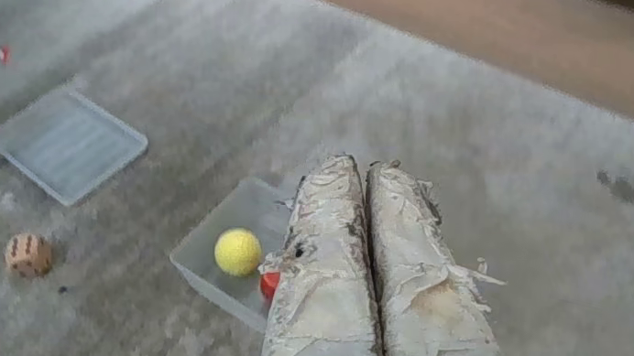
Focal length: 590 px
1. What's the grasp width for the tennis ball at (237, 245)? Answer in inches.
2.6 in
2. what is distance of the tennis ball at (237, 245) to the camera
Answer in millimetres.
842 mm
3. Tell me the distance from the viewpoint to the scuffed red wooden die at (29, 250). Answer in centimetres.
88.0 cm
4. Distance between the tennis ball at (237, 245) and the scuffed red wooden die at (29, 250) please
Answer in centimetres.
31.9 cm
